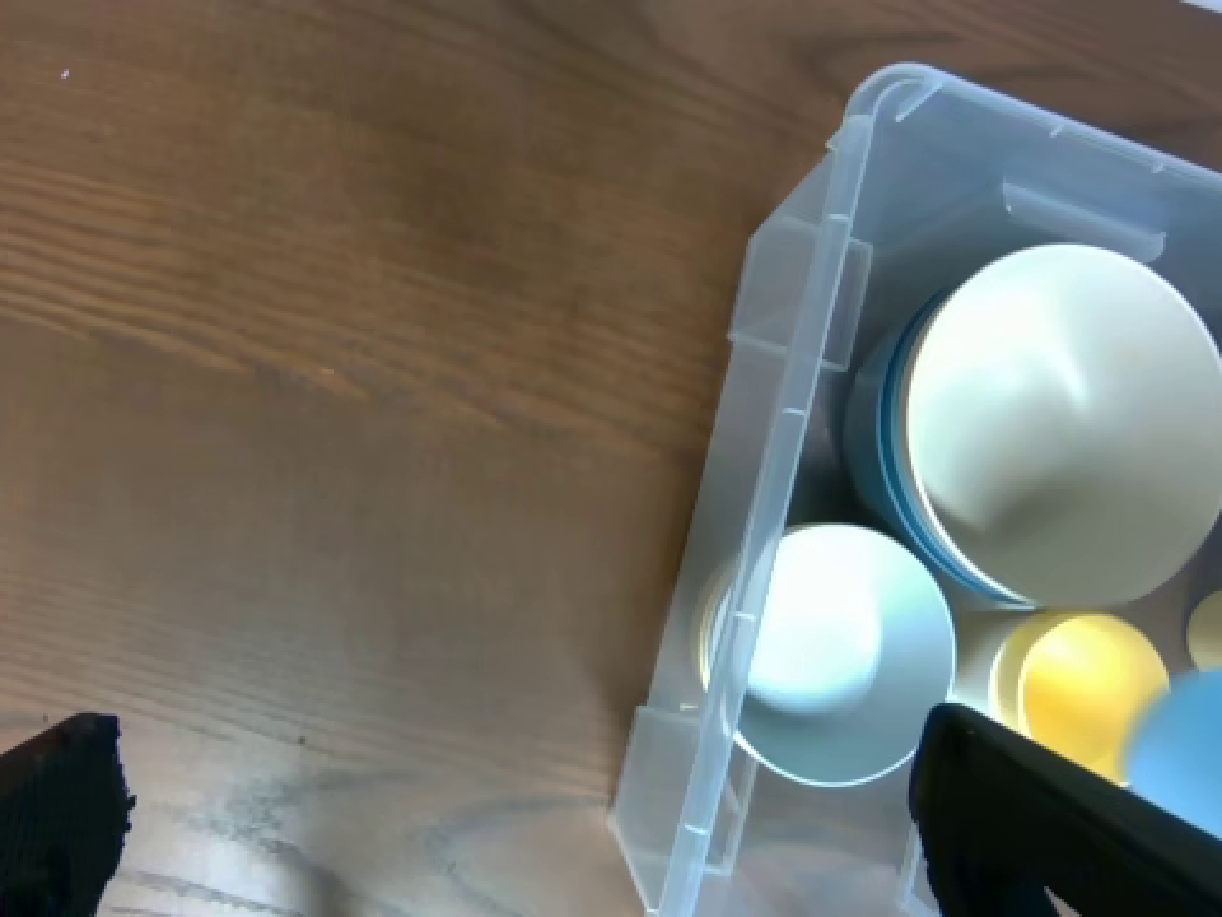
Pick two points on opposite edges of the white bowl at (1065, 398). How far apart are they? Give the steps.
True size ~ 16.6 cm
Edge pixels: (1066, 245), (1066, 604)
Size in the image = 604 - 245 = 359 px
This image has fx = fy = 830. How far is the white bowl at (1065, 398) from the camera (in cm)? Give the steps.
Distance from the camera = focal length * true size / size in the image = 830 * 16.6 / 359 = 38.4 cm
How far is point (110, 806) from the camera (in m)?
0.094
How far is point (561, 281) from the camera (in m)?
0.451
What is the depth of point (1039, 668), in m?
0.359
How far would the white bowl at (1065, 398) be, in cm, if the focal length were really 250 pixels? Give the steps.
Distance from the camera = focal length * true size / size in the image = 250 * 16.6 / 359 = 11.6 cm
